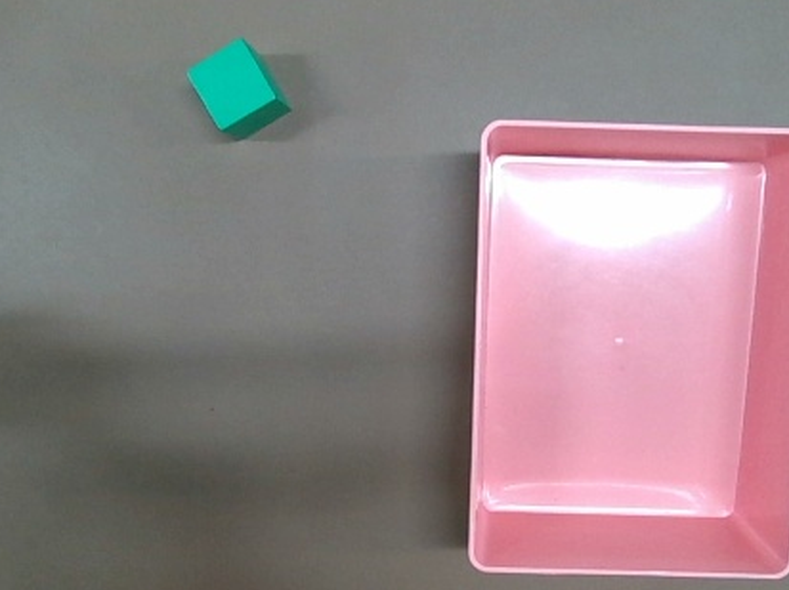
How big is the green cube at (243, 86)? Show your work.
Actual size ≈ 5.7 cm
Endpoints: (205, 110), (270, 71)
Size in the image = √((270 − 205)² + (110 − 71)²) = 76 px
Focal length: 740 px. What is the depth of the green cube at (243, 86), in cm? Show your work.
Distance from the camera = focal length × actual size / size in the image = 740 × 5.7 / 76 = 55.5 cm
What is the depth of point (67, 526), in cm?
65.2
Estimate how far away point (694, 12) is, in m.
0.56
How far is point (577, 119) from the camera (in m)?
0.58
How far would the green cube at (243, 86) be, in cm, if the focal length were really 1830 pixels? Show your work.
Distance from the camera = focal length × actual size / size in the image = 1830 × 5.7 / 76 = 137.2 cm
